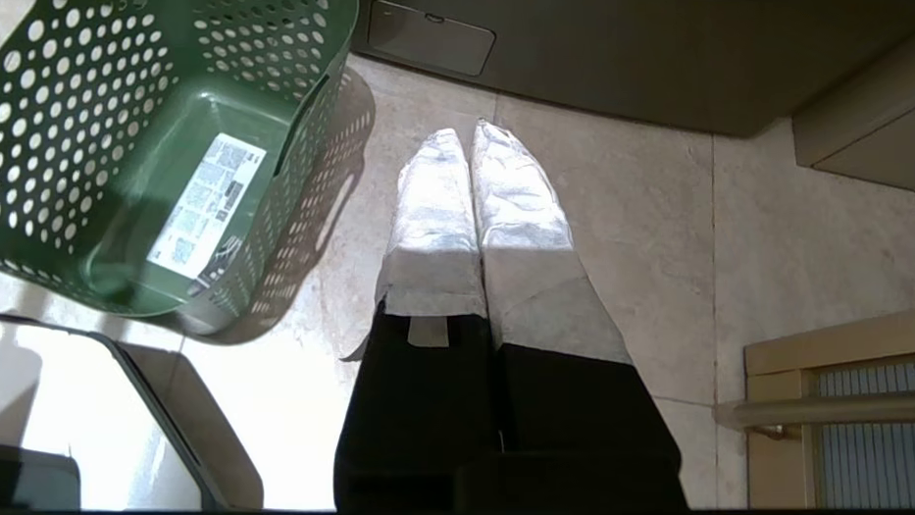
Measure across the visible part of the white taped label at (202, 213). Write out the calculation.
Real size: about 19.3 cm
Endpoints: (178, 273), (234, 138)
Apparent size = sqrt((234 - 178)^2 + (273 - 138)^2) = 146 px
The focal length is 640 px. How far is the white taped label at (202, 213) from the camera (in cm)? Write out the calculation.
Distance = focal length * real size / apparent size = 640 * 19.3 / 146 = 84.6 cm
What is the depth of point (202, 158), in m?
0.85
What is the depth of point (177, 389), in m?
0.73
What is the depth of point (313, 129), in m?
0.65
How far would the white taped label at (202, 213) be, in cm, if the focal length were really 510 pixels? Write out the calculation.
Distance = focal length * real size / apparent size = 510 * 19.3 / 146 = 67.4 cm
